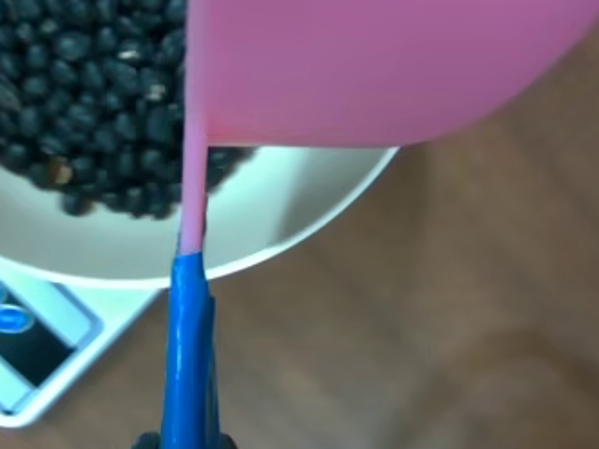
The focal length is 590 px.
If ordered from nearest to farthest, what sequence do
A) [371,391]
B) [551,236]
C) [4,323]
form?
[4,323]
[371,391]
[551,236]

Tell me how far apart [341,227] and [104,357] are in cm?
11.6

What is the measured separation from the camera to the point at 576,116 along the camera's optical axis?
0.291 m

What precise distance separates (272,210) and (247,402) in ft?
0.386

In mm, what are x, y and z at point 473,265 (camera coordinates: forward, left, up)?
(281, -76, -19)

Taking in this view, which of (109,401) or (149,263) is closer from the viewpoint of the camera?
(149,263)

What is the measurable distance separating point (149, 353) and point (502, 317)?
0.161 m

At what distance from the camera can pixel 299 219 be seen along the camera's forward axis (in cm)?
15.8

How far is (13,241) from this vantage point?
14.3cm

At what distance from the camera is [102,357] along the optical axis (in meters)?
0.236

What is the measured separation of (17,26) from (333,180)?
4.37 inches

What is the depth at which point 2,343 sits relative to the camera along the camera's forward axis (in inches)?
8.23

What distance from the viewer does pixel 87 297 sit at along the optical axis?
215mm

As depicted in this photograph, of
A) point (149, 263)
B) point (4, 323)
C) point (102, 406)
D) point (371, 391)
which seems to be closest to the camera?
point (149, 263)

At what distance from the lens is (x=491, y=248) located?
0.283m

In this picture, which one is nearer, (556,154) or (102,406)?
(102,406)

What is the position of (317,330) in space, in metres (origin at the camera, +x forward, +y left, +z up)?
(0.262, -0.007, -0.047)

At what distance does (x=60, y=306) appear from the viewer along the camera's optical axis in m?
0.212

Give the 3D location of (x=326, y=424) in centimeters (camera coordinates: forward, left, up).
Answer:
(26.6, -1.1, -9.0)

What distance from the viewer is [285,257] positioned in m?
0.257

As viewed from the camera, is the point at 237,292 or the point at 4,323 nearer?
the point at 4,323

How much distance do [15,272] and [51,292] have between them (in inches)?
0.62

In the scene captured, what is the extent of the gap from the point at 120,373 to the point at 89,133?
0.109 metres
